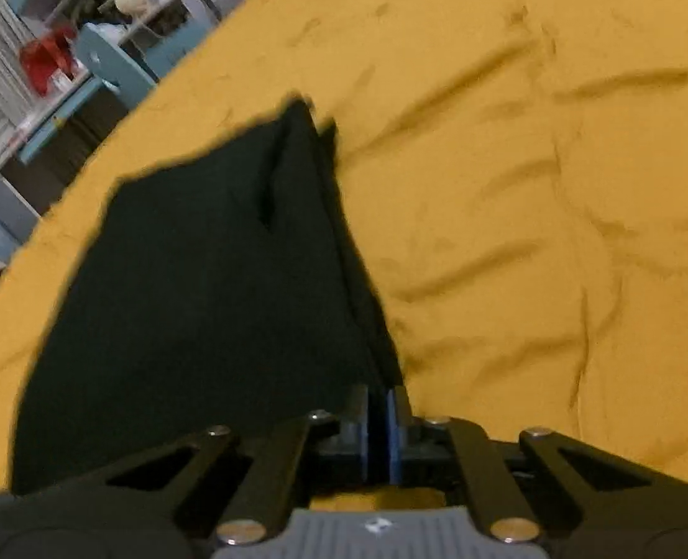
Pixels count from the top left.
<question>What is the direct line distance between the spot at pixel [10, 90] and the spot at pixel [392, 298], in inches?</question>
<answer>123.1</answer>
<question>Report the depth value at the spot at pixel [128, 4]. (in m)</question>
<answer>1.707</answer>
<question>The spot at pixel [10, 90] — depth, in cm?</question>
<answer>218.7</answer>
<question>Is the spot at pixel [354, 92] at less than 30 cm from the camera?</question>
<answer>No.</answer>
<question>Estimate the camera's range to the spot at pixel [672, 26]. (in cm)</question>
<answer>23.4</answer>
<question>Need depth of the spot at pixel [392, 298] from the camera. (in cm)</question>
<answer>21.1</answer>
